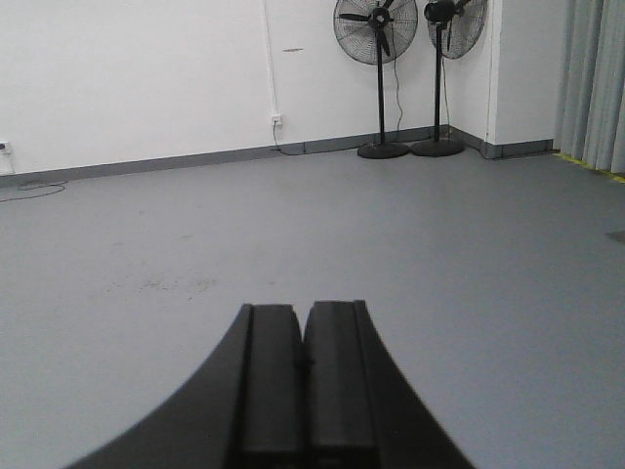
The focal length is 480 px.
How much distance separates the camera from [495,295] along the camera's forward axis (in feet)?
5.772

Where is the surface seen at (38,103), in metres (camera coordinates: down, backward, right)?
(-0.793, -3.494, -1.881)

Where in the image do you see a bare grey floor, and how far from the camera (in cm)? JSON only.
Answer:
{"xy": [439, 253], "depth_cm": 209.9}

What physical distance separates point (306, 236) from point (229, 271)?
451 millimetres

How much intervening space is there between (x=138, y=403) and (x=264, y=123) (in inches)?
104.26

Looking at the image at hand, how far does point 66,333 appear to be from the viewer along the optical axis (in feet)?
5.855

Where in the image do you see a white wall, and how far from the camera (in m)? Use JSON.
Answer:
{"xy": [136, 69], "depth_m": 3.490}

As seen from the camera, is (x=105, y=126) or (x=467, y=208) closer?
(x=467, y=208)

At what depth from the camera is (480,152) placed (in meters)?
3.390

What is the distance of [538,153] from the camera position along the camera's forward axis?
3279 mm

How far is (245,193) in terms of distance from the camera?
10.066ft

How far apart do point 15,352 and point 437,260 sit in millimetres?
1638

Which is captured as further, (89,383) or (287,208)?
(287,208)

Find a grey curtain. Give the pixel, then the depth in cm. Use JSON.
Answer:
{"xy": [593, 77], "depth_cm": 282.9}

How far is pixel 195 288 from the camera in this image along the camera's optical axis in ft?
6.571

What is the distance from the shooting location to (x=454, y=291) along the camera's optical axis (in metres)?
1.811

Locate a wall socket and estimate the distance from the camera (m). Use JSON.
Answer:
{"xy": [277, 120], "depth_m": 3.692}

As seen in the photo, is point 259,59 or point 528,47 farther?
point 259,59

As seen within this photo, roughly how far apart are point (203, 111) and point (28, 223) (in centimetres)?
142.8

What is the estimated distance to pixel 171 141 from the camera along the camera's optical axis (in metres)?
3.710

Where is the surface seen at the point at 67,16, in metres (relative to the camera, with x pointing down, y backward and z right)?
(-1.341, -3.304, -1.580)
